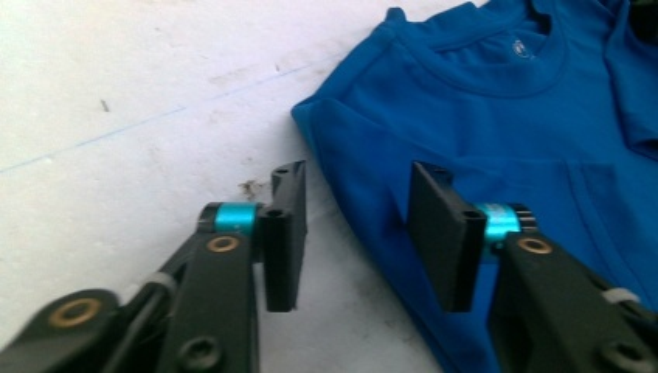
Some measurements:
Operator: How distant is the surface at (123, 84) from the surface at (59, 53)? (Unit: cm) A rough figure will do. Say it as you would aloud.
Robot: Three centimetres.
Operator: What is the depth value of the surface at (84, 44)? (Unit: cm) A rough figure will do. Say it as you would aloud.
Robot: Thirteen centimetres.
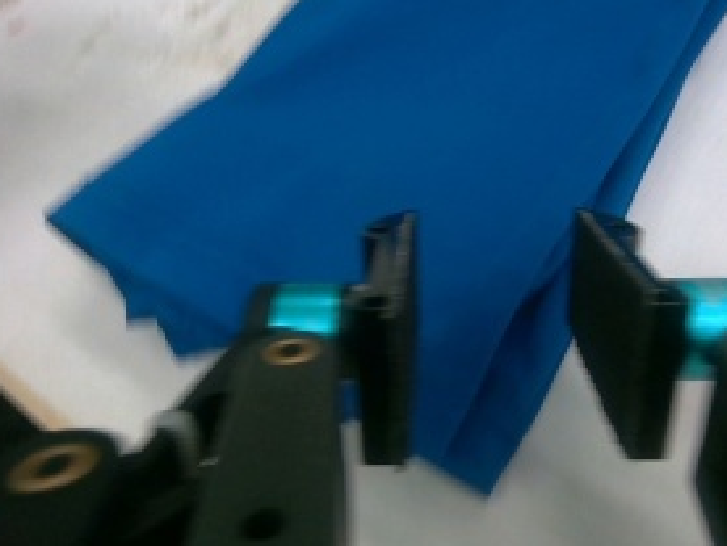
Operator: How distant is the surface at (402, 410) from the surface at (61, 339)? (Unit: cm) A rough figure will do. Say it as you would aloud.
Robot: Sixteen centimetres.
Operator: What is the depth value of the surface at (688, 87)? (Unit: cm) A rough figure will do. Say it as you would aloud.
Robot: Fifteen centimetres.
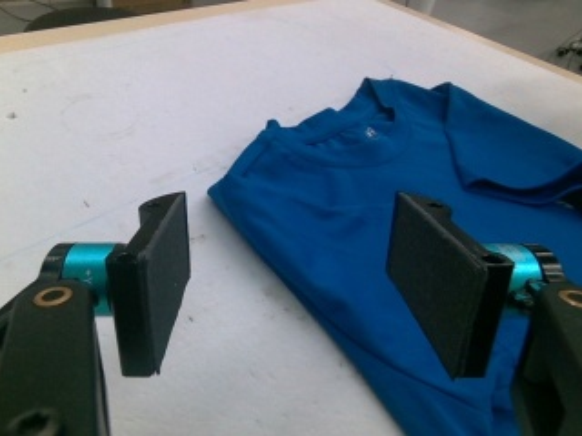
Operator: How distant is the surface at (471, 200) from the surface at (231, 384)? (Unit: cm) A rough figure will do. Say it as you would aloud.
Robot: Nineteen centimetres.
Operator: What is the depth value of the surface at (411, 264)? (Unit: cm) A rough figure will do. Say it as you would aloud.
Robot: Ten centimetres.
